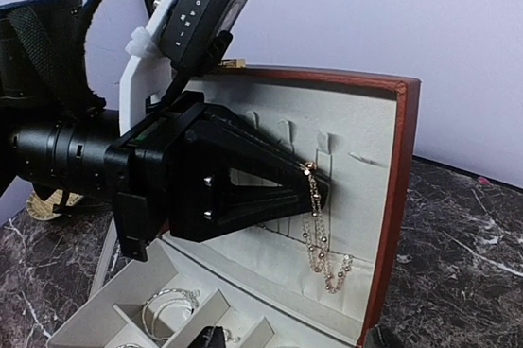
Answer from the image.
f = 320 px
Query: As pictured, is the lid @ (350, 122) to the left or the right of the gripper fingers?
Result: right
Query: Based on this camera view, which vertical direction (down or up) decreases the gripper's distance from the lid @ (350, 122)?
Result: up
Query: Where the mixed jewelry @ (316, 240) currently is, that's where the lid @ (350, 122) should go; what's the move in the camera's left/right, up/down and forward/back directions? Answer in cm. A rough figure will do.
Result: left 1 cm, down 7 cm, forward 5 cm
